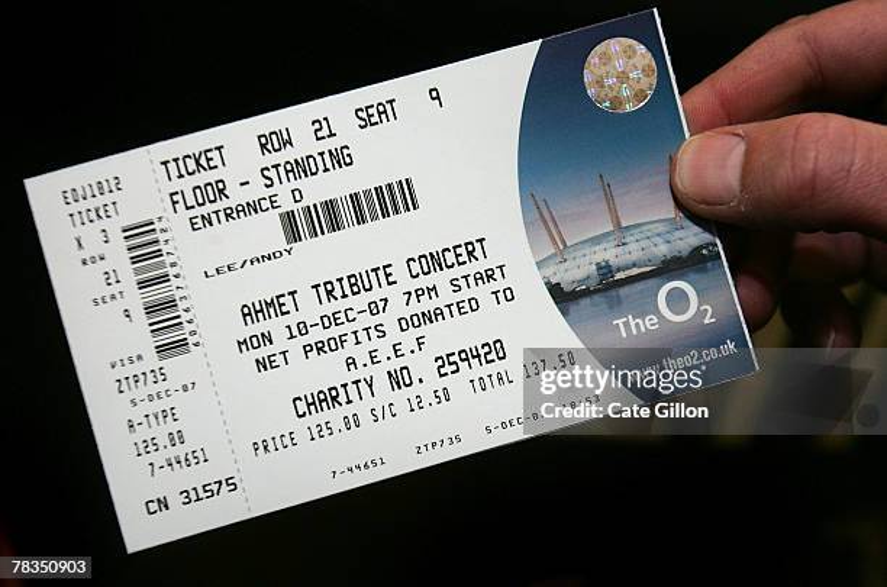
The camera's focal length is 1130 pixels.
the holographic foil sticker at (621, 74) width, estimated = 1.6 centimeters
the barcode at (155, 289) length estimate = 3.0 centimeters
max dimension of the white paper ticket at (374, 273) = 14.0 centimeters
